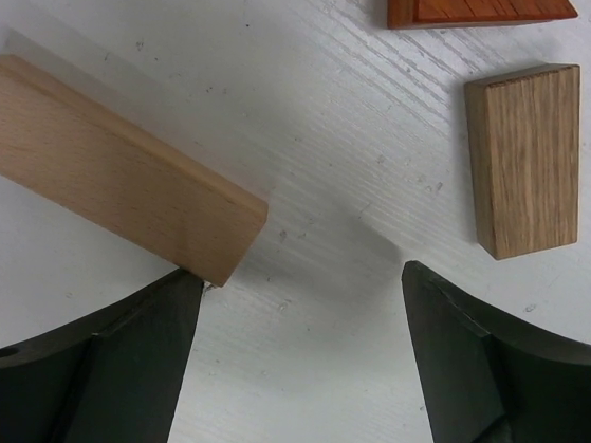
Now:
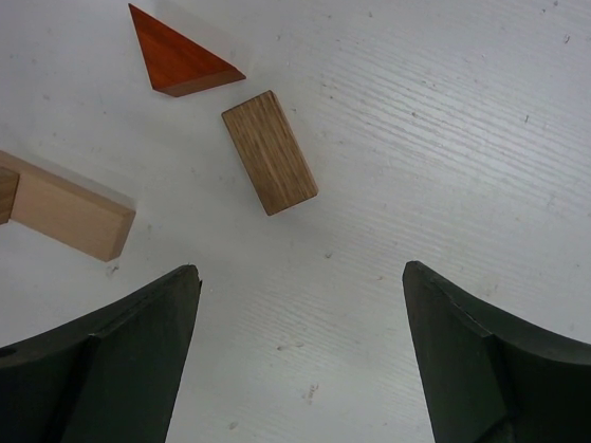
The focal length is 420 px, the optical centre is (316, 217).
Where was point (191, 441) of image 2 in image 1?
out of view
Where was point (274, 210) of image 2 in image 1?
[509, 254]
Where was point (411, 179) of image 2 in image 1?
out of view
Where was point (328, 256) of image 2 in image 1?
[529, 310]
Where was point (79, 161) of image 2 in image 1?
[179, 105]
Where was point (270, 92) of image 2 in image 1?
[576, 68]
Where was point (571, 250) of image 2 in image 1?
out of view
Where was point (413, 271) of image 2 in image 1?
on the gripper
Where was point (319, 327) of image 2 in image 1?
hidden
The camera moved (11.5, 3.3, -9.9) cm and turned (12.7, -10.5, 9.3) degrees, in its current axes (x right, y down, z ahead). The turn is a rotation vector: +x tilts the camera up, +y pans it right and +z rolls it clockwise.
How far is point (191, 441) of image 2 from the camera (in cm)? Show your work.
Match in image 1: out of view, so can't triangulate
Depth by eye ≈ 26.0 cm
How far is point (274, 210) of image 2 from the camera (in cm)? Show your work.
Match in image 1: (509, 254)
Lens distortion: small
With the camera's turn undone = (509, 254) rotated by (-12.7, 10.5, -9.3) degrees = (635, 317)
Shift in x = 635 - 274 = 361 px
Pixels from centre = 635 - 316 = 319 px
Depth = (focal length * move right - pixels from centre * move ahead) / shift = (420 * 11.5 - 319 * (-9.9)) / 361 = (4830 - (-3158.1)) / 361 = 7988.1 / 361 = 22.1 cm
